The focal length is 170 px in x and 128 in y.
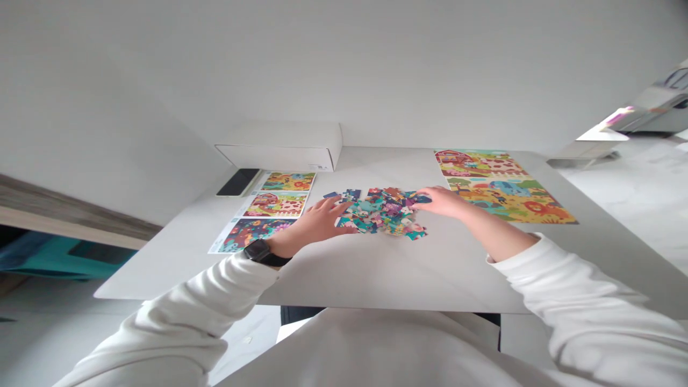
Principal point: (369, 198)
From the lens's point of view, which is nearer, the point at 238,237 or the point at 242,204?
the point at 238,237

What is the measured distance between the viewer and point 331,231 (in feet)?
1.207

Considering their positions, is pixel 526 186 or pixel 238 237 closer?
pixel 238 237

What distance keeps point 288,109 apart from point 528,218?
3.244 feet

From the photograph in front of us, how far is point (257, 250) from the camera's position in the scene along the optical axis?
28.7cm

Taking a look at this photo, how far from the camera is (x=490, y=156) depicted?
2.361 feet

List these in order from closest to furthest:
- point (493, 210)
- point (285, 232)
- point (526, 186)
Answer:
1. point (285, 232)
2. point (493, 210)
3. point (526, 186)

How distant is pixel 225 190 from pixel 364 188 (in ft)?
1.423

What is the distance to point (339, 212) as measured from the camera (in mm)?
393

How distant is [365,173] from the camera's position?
2.010 ft

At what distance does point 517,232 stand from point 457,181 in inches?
12.67

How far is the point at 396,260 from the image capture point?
400mm

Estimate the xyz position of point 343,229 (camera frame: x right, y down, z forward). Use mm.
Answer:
(-60, 94, 391)

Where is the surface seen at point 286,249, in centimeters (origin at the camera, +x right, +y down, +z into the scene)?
(-14.8, 12.0, 30.2)

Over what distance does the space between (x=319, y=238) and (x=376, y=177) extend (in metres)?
0.348

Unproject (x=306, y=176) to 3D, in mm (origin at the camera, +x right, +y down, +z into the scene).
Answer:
(-222, -104, 594)

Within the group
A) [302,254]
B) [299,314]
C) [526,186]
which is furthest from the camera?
[526,186]

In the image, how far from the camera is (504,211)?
1.637 feet

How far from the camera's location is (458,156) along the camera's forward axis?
2.317ft

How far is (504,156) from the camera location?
0.720 metres

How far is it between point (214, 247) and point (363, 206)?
1.271ft

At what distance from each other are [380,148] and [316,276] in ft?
2.145
